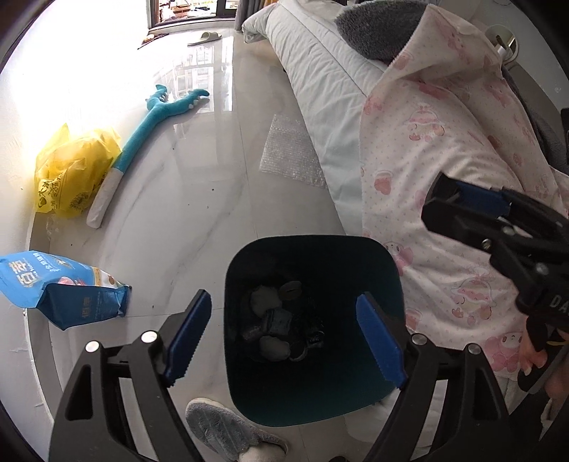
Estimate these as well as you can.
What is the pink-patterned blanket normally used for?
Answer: It is normally used to keep someone warm in bed.
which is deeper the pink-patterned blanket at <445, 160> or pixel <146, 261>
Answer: pixel <146, 261>
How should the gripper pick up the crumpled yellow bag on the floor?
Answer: Pinch a loose fold gently.
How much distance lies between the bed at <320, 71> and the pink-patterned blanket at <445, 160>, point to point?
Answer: 13.1 inches
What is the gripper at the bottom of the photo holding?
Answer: It isn't holding anything; its jaws are open and empty.
